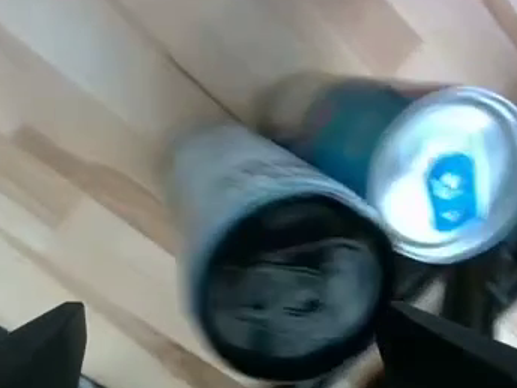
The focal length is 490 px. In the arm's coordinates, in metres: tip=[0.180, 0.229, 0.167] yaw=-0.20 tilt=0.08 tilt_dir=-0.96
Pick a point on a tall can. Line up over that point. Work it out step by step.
Tall can: pixel (283, 259)
Spot straight below the gripper: (234, 290)
Error right in the picture ≈ 0.013 m
Error up in the picture ≈ 0.009 m
Picture right, in the arm's axes = (cos(yaw), sin(yaw)) = (cos(-0.20), sin(-0.20)) = (0.980, -0.199)
Picture up, in the arm's axes = (-sin(yaw), cos(yaw)) = (0.199, 0.980)
Move = error right · picture right + error up · picture up = 0.013 · (0.980, -0.199) + 0.009 · (0.199, 0.980) = (0.015, 0.006) m
Target = tip + move = (0.180, 0.229) + (0.015, 0.006) = (0.195, 0.235) m
Distance to move = √(0.015² + 0.006²) = 0.016 m
Lined up to begin with (within 0.02 m)? 0.016 < 0.02, so yes
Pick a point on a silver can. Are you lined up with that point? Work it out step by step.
Silver can: pixel (457, 156)
Spot straight below the gripper: (234, 290)
Error right in the picture ≈ 0.068 m
Error up in the picture ≈ 0.028 m
Picture right, in the arm's axes = (cos(yaw), sin(yaw)) = (cos(-0.20), sin(-0.20)) = (0.980, -0.199)
Picture up, in the arm's axes = (-sin(yaw), cos(yaw)) = (0.199, 0.980)
Move = error right · picture right + error up · picture up = 0.068 · (0.980, -0.199) + 0.028 · (0.199, 0.980) = (0.072, 0.014) m
Target = tip + move = (0.180, 0.229) + (0.072, 0.014) = (0.252, 0.243) m
Distance to move = √(0.072² + 0.014²) = 0.073 m
Lined up (within 0.02 m)? 0.073 ≥ 0.02, so no
